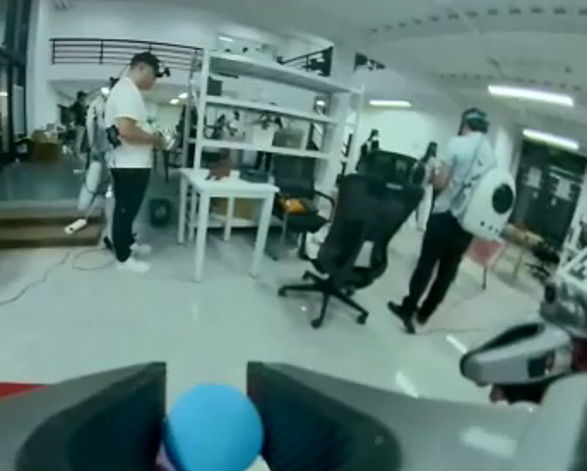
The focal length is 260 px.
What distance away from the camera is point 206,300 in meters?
1.698

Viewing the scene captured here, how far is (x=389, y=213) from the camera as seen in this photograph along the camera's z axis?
148.8cm

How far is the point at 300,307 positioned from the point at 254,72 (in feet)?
8.064

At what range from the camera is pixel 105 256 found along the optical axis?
1797 mm

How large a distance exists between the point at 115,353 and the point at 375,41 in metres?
4.687

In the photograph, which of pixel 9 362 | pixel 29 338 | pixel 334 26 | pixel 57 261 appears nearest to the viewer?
pixel 9 362

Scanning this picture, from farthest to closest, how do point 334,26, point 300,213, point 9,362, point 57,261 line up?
point 334,26 > point 300,213 > point 57,261 > point 9,362

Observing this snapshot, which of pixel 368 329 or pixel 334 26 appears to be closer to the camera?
pixel 368 329

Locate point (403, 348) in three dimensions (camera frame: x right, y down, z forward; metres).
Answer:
(0.785, 0.753, 1.763)

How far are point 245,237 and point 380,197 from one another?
1.784m

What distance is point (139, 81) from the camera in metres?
1.371

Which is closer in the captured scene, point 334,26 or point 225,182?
point 225,182

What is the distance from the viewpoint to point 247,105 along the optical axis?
2.358 metres

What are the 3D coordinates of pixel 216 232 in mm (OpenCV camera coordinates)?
(-860, -41, 2852)

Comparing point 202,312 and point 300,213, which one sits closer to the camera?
point 202,312

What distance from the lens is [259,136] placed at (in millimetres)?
2845

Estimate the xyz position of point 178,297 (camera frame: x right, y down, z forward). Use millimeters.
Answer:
(-771, 439, 1636)

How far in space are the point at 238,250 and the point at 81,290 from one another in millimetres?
1518

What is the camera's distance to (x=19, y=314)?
0.927 m

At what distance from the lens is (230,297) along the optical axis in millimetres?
1815

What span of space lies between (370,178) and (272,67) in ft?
5.902

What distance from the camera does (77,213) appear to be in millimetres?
2000

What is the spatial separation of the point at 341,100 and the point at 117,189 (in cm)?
314.3
